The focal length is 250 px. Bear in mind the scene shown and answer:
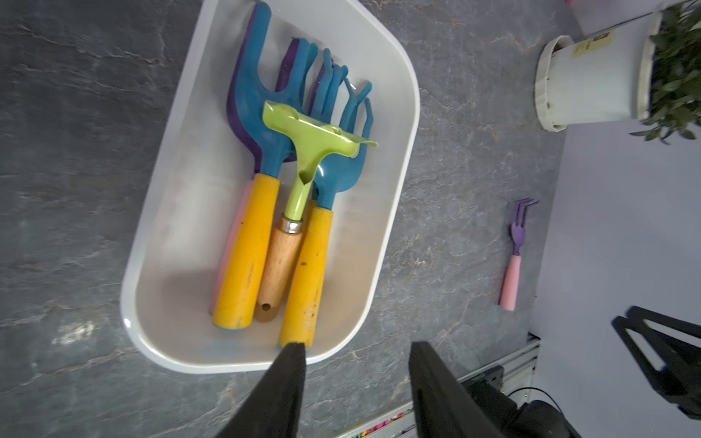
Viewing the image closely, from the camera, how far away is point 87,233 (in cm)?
15.9

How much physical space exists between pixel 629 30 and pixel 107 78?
64.2 centimetres

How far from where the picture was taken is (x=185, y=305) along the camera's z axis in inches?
7.10

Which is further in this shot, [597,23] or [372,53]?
[597,23]

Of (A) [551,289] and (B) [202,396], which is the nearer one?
(B) [202,396]

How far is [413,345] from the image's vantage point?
0.296 feet

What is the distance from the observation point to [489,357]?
0.503 meters

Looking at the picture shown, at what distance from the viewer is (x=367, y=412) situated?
322 millimetres

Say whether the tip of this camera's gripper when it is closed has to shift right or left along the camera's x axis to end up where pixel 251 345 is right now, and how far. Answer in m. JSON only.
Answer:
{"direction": "left", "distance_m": 0.074}

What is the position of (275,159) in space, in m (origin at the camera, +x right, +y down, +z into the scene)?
(-0.056, -0.038, 0.177)

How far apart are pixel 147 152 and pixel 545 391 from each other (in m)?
0.946

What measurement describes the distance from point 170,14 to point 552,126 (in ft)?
2.015

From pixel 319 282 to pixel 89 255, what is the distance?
152 millimetres

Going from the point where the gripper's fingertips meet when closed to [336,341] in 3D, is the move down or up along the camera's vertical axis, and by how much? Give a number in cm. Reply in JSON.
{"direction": "down", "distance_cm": 4.6}

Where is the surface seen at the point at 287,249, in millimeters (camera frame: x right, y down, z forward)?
(-50, 24, 189)

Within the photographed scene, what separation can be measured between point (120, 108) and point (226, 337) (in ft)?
0.526

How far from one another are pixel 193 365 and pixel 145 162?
13.0 centimetres

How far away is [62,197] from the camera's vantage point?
0.496 ft

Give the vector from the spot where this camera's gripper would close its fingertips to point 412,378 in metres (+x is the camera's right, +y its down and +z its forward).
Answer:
(0.020, 0.001, -0.011)

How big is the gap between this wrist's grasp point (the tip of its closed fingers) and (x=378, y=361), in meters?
0.263

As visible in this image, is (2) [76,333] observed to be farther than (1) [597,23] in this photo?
No

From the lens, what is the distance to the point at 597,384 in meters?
0.573

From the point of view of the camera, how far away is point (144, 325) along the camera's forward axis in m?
0.130

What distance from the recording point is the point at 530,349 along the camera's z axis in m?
0.633

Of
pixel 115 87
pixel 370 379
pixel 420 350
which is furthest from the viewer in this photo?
pixel 370 379

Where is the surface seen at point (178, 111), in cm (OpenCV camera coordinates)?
(-8.8, -4.9, 12.4)

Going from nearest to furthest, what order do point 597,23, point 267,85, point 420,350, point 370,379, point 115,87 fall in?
point 420,350
point 115,87
point 267,85
point 370,379
point 597,23
